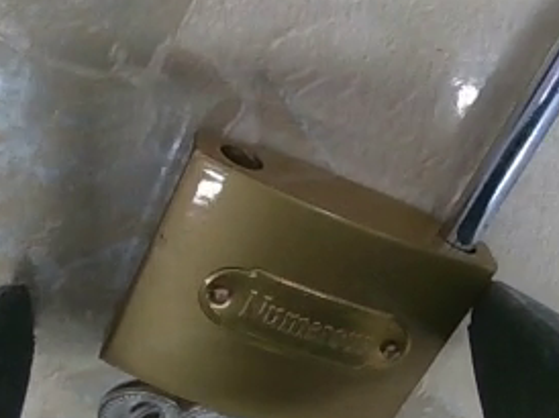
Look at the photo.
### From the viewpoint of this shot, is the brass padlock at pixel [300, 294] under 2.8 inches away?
No

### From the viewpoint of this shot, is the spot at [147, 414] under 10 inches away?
Yes

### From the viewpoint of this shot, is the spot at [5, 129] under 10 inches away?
Yes

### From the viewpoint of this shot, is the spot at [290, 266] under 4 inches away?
No

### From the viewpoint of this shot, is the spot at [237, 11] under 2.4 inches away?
No

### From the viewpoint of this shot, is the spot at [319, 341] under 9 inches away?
Yes

